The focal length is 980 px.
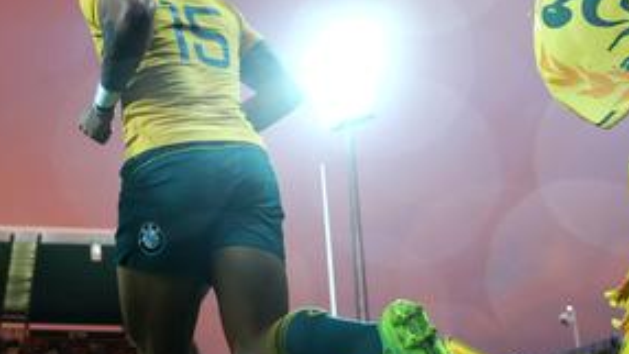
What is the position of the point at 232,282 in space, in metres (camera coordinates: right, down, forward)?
(-0.25, 0.32, 2.97)

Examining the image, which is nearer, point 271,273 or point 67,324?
point 271,273

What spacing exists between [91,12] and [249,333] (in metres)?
1.27

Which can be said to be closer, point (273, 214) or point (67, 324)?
point (273, 214)

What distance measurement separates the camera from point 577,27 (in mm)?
5064

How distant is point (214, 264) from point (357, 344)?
0.69 metres

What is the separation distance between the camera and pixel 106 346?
37584 mm

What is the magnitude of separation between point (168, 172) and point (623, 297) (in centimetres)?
533

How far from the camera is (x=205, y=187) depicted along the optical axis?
9.95 ft

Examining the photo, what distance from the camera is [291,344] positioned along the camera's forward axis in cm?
268

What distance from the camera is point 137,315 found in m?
3.16

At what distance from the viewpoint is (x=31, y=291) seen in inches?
1266

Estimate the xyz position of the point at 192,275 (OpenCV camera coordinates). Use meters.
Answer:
(-0.39, 0.32, 3.13)

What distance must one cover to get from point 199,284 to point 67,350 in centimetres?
3530

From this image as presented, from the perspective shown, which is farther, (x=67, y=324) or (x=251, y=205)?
(x=67, y=324)

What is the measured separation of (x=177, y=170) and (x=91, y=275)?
94.6 ft

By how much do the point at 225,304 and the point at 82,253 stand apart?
2687 centimetres

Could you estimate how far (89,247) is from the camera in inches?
1122

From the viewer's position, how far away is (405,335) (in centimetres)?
237

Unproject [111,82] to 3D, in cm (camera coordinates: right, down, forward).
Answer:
(-66, -31, 313)

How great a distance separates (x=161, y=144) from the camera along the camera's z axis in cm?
314
